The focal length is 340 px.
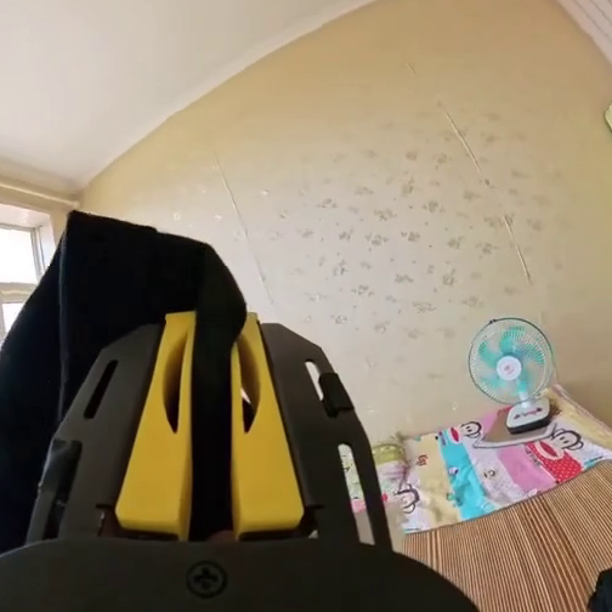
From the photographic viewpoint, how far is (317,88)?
1.994 meters

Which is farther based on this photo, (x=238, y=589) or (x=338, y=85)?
(x=338, y=85)

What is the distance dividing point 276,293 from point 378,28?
75.23 inches

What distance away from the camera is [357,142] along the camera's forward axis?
75.87 inches

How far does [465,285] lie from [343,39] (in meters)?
1.739

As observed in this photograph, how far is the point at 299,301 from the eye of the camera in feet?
6.614

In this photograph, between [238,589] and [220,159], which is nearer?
[238,589]

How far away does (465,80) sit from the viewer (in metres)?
1.749

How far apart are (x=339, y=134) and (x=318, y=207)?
47.7 centimetres

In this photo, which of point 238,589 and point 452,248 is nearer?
point 238,589

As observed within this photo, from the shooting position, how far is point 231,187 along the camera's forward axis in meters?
2.141

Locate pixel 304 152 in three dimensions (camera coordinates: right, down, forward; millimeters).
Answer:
(24, -936, 2012)

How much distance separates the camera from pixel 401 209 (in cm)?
185.4

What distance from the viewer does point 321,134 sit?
198.6cm

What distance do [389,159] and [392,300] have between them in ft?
2.588

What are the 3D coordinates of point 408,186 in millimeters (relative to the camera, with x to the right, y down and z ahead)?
(590, -648, 1843)

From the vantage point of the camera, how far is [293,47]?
80.55 inches

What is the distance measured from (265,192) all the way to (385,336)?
1.120 meters

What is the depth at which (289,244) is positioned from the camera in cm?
202.6

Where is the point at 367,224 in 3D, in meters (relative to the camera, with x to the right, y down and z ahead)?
(0.353, -0.450, 1.907)

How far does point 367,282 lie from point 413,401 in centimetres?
69.4
